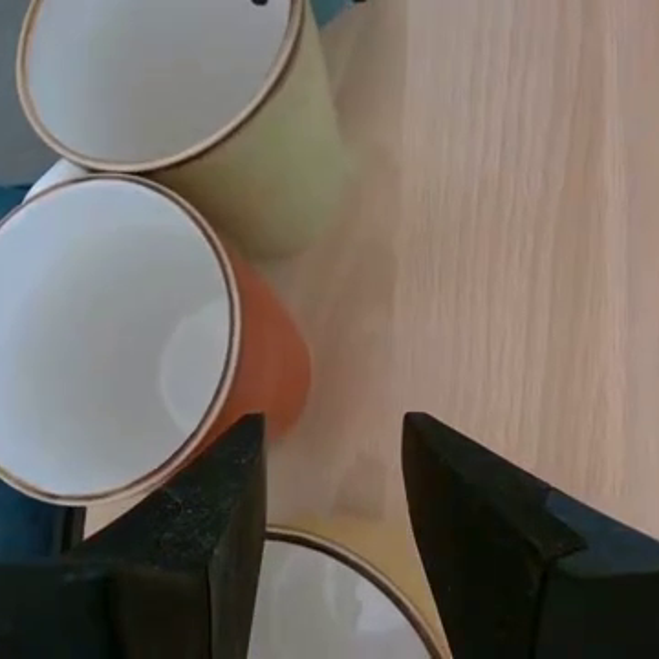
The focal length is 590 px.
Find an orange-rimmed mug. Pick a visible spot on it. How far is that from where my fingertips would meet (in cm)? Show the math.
Where the fingertips would meet: at (343, 434), depth ~ 10.9 cm
Orange-rimmed mug: at (59, 313), depth ~ 16.6 cm
Ahead = object depth - fingertip depth = 16.6 - 10.9 = 5.7 cm
Right of the fingertips ~ -7.4 cm
Down from the fingertips ~ -2.4 cm
Total distance = sqrt(ahead**2 + right**2 + down**2) = sqrt(5.7**2 + (-7.4)**2 + (-2.4)**2) = 9.6 cm
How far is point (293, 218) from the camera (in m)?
0.242
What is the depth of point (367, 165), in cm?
27.6
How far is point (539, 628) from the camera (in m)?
0.060
